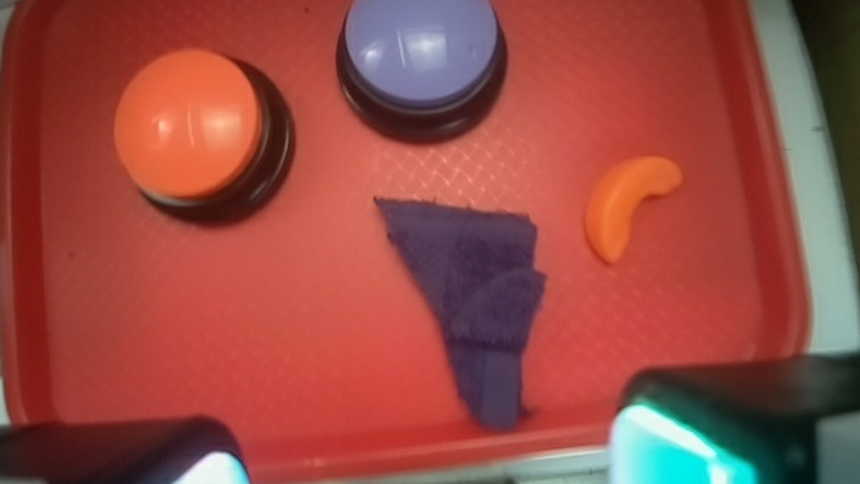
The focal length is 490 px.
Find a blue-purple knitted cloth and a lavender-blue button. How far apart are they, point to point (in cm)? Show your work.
Blue-purple knitted cloth: pixel (477, 287), depth: about 23.8 cm
Lavender-blue button: pixel (421, 37), depth: about 22.7 cm
Gap in the image plane: about 12.0 cm
Depth gap = 23.8 - 22.7 = 1.1 cm
Straight-line distance = sqrt(gap in the image plane^2 + depth gap^2) = sqrt(12.0^2 + 1.1^2) = 12.1 cm
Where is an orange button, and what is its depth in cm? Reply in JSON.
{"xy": [189, 123], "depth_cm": 22.0}
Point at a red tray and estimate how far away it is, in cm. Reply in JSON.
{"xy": [285, 355], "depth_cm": 25.4}
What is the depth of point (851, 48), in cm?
25.1
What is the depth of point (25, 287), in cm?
25.2
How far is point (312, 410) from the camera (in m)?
0.253
